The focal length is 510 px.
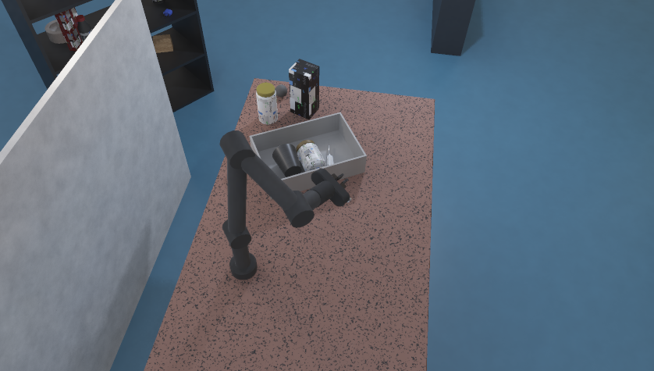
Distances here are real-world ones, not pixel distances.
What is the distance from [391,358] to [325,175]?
45.8cm

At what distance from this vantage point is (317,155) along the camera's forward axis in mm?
1524

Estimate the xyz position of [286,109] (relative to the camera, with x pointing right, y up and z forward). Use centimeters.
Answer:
(-13.7, 25.7, 174.7)

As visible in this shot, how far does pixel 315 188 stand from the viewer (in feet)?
3.705

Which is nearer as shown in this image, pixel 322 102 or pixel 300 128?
pixel 300 128

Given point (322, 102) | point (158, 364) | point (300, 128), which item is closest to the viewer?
point (158, 364)

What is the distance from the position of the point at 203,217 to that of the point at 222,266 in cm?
17.5

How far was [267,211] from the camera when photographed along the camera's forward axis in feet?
4.846

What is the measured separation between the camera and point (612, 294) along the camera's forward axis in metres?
2.042

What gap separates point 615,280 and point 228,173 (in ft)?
5.760

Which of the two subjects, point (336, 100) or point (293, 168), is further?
point (336, 100)

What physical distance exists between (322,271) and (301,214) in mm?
364

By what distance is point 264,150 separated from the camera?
1623mm

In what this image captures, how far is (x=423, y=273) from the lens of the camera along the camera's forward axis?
53.53 inches

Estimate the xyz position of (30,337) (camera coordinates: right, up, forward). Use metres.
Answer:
(-0.769, -0.392, 1.332)

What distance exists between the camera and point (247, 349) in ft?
4.005

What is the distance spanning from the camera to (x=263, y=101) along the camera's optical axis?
1616mm
